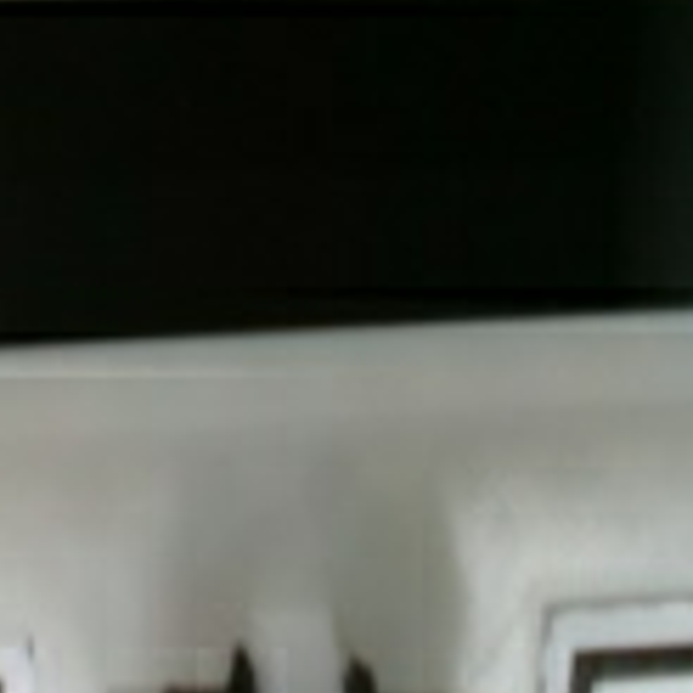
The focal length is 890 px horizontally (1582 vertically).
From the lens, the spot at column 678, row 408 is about 3.6 inches away.
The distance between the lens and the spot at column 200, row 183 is 4.1 inches.
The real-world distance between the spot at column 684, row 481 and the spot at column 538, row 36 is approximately 1.2 inches.
